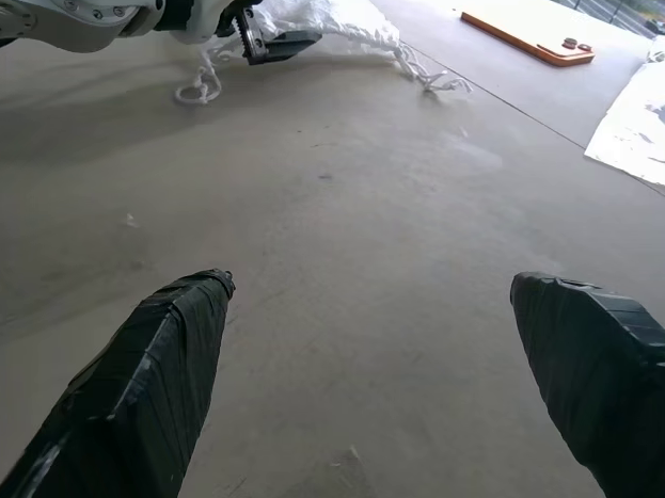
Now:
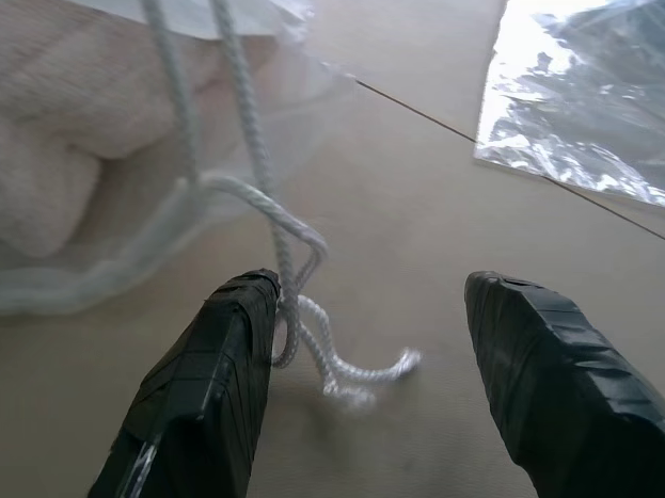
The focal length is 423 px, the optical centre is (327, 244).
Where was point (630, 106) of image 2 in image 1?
out of view
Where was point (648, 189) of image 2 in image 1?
out of view
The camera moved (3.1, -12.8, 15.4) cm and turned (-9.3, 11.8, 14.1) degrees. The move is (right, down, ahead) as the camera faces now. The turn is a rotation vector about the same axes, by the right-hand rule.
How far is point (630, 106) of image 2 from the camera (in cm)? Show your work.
Match in image 1: out of view, so can't triangulate
Estimated depth ≈ 18.8 cm
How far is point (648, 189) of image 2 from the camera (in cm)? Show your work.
Match in image 1: out of view, so can't triangulate
Estimated depth ≈ 16.5 cm
